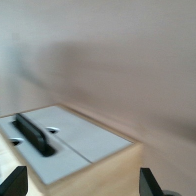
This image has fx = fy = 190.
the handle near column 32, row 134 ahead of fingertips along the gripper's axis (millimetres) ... 203
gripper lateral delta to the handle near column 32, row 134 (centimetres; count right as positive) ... -11.3
